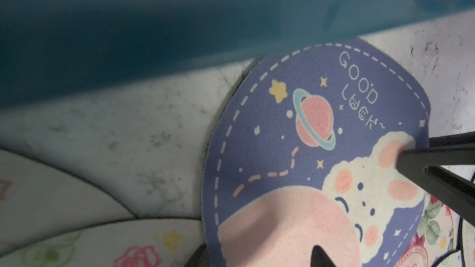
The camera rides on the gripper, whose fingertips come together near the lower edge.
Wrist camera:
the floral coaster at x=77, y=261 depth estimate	0.077 m
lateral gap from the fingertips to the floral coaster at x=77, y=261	0.073 m left
